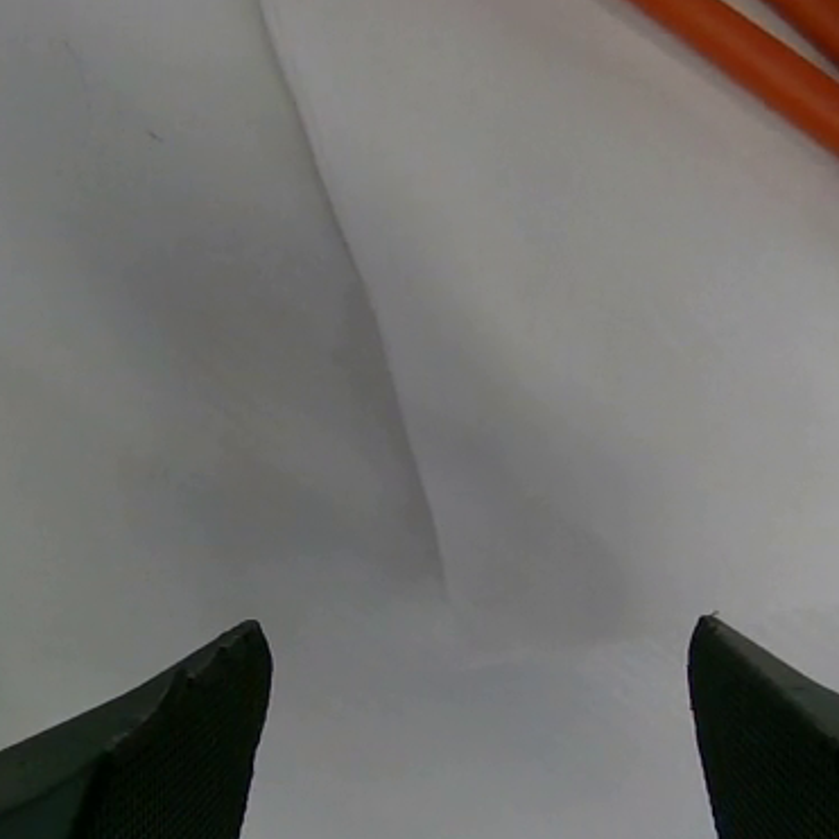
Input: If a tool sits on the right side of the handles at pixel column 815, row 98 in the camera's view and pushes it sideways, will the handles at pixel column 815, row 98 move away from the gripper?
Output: No
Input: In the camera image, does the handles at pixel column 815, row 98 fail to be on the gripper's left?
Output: Yes
